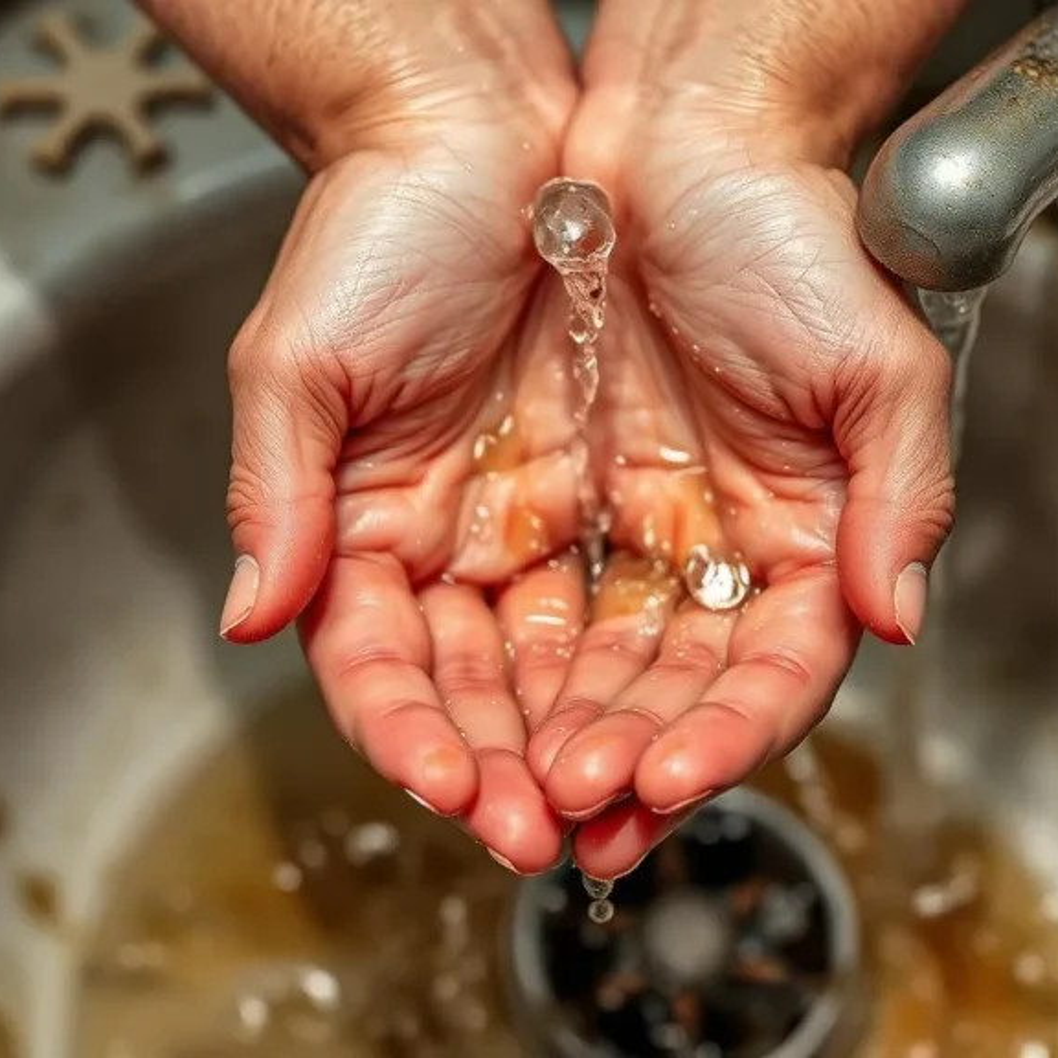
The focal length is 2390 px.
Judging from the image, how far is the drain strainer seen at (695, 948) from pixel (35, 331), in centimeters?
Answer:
Estimated: 20.9 centimeters.
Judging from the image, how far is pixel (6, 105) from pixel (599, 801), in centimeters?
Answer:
Estimated: 24.5 centimeters.
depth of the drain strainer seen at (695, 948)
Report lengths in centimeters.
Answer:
The depth is 56.2 centimeters.
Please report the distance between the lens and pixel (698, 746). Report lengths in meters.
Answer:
Depth: 0.422 meters.
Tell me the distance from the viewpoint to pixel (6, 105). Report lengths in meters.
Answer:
Maybe 0.560 meters.
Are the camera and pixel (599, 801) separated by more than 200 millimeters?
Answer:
yes
